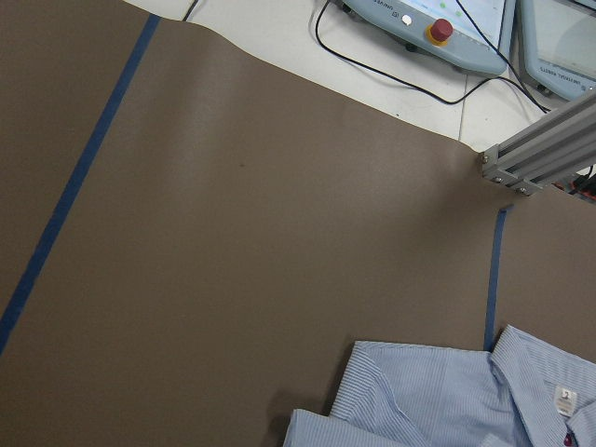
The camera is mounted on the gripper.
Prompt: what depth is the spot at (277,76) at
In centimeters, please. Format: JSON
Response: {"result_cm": 42.8}

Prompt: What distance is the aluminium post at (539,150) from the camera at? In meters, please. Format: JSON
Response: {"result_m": 0.406}

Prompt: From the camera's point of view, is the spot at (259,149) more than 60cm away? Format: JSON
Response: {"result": false}

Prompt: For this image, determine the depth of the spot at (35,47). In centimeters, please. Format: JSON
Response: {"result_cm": 35.9}

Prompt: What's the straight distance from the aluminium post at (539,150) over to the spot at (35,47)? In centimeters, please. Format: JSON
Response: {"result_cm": 45.4}

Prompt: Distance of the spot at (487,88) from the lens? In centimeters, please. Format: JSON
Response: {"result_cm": 66.9}

